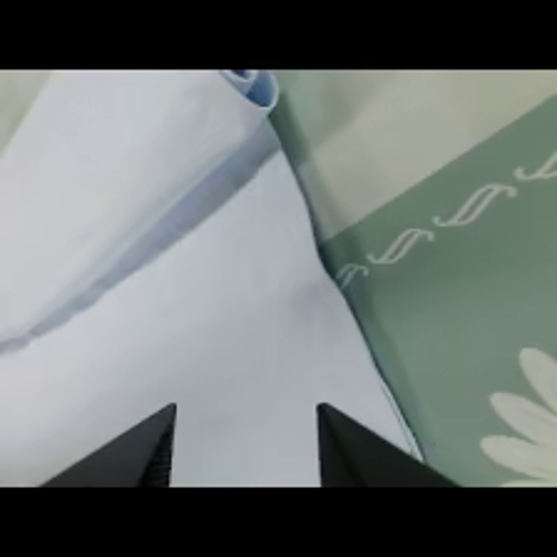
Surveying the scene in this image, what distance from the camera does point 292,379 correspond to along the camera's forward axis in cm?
30.2

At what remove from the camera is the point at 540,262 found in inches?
8.07

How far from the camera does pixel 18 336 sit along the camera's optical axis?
0.395 meters

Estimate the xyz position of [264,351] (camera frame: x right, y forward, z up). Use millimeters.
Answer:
(13, 312, -23)

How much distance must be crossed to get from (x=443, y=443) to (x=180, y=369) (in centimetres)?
16.8

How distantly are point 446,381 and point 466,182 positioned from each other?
0.268ft

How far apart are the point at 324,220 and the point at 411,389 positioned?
86 millimetres

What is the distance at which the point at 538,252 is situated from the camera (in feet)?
0.672

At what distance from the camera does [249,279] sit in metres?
0.308

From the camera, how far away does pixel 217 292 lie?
1.076 ft

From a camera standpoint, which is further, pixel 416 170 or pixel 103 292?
pixel 103 292

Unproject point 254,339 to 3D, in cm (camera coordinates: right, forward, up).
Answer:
(0.7, 31.5, -1.7)

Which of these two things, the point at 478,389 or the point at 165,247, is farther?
the point at 165,247

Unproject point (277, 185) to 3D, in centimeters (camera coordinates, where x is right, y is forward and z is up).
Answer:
(1.7, 28.2, 6.1)

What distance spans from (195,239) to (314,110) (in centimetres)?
10.8

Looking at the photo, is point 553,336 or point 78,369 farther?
point 78,369

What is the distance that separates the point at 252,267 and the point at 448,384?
11.8 cm

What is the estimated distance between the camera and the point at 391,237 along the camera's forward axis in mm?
244

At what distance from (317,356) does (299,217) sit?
2.75 inches

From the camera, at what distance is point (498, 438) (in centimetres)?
22.9

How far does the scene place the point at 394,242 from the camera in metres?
0.244
